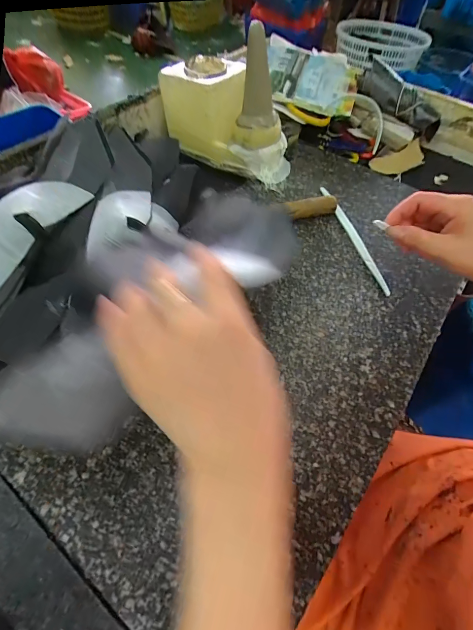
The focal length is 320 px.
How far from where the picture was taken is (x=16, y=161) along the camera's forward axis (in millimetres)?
416

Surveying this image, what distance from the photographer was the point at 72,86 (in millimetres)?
2226

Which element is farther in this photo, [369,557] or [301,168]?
[301,168]

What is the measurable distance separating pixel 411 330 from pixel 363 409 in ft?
0.399

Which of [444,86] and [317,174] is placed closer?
[317,174]

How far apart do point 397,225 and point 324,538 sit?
0.294 meters

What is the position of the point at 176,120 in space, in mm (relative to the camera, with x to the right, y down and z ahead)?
(-96, -314, 518)

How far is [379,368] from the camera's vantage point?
13.83 inches

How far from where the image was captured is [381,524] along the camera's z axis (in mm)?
361

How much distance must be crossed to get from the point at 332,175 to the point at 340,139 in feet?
0.394

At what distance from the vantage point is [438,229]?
32.4 cm

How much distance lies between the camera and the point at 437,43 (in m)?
1.278

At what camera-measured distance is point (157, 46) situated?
2.197 m

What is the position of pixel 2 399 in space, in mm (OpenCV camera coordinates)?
(-132, 48, 181)

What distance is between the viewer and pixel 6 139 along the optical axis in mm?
1068

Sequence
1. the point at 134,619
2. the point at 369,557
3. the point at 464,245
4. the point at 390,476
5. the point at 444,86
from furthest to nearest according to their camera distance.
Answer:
the point at 444,86, the point at 390,476, the point at 369,557, the point at 464,245, the point at 134,619

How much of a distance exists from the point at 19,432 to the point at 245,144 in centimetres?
47.3

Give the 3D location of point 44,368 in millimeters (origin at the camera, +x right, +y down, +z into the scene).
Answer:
(-120, 33, 200)

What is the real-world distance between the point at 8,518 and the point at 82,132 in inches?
15.85

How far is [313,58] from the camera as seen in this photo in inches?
22.46

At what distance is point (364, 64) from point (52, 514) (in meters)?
0.688

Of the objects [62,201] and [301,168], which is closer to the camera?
[62,201]

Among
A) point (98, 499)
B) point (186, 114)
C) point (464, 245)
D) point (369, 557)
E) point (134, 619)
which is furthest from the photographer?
point (186, 114)
